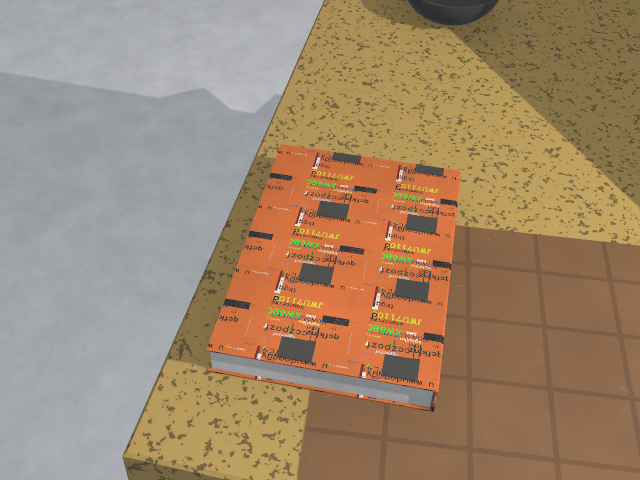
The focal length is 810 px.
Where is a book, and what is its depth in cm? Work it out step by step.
Pixel: (343, 279)
Edge pixels: (241, 255), (448, 291)
Apparent span = √((448 - 241)² + (291 - 255)²) = 210 px
Real span ≈ 12.7 cm
Distance from the camera = focal length × real span / apparent span = 810 × 12.7 / 210 = 49.0 cm
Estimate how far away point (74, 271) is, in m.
1.385
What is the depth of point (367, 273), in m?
0.491
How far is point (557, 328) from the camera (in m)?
0.492
